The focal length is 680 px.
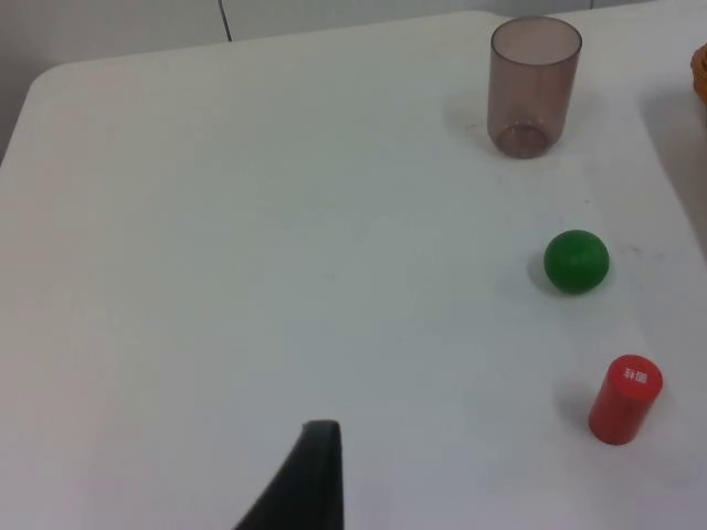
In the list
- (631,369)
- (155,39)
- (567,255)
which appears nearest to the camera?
(631,369)

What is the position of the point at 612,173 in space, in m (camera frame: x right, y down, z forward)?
(0.212, -0.086, 0.568)

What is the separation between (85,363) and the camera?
1.586ft

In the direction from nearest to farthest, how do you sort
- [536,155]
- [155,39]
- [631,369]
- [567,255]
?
1. [631,369]
2. [567,255]
3. [536,155]
4. [155,39]

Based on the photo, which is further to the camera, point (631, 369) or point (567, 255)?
point (567, 255)

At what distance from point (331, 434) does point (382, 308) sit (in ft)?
1.249

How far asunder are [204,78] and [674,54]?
18.45 inches

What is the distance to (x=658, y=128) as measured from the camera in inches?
23.60

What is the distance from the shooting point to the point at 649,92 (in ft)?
2.079

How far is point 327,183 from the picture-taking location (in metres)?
0.588

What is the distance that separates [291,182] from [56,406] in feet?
0.848

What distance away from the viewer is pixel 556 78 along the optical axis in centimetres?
52.3

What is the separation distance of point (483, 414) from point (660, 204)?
24.0 centimetres

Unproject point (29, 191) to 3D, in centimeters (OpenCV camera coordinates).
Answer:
(-29.3, -7.6, 61.0)

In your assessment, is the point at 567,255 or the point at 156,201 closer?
the point at 567,255

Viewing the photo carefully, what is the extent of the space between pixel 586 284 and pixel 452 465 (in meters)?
0.160

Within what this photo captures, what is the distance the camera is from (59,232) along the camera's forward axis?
573 mm

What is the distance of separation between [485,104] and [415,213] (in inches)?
6.21

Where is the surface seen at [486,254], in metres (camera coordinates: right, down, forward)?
(0.099, -0.017, 0.522)

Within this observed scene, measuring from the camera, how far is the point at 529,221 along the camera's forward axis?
21.31 inches

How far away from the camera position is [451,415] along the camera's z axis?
437mm

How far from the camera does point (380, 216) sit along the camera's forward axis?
0.557m

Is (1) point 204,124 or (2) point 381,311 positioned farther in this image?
(1) point 204,124
